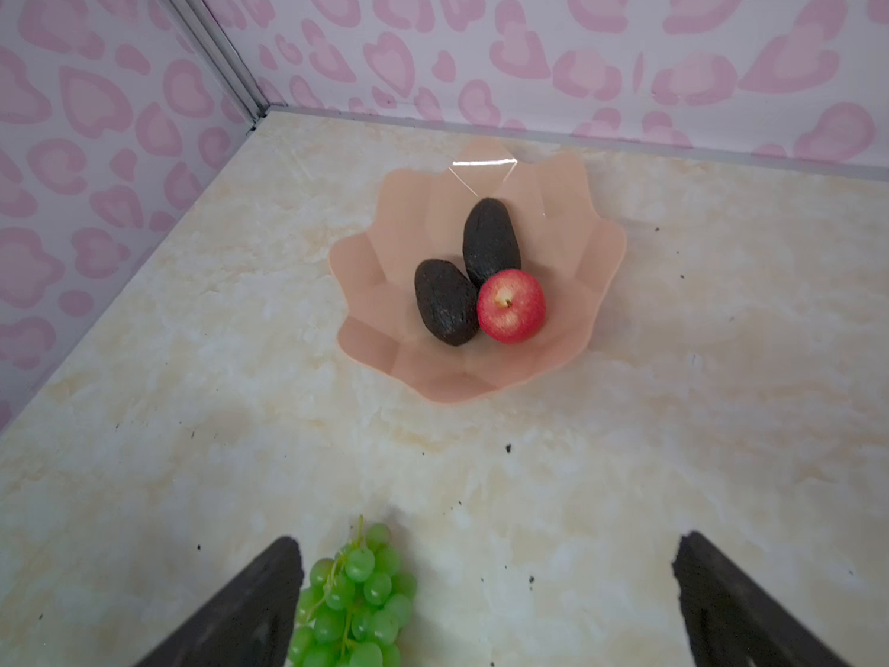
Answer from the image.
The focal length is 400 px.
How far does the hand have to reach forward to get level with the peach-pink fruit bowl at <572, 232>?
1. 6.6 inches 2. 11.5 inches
2. 11.5 inches
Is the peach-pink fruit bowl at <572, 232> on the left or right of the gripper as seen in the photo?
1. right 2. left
1. right
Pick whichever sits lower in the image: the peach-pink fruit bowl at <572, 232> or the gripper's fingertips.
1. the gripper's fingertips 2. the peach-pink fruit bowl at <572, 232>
1. the gripper's fingertips
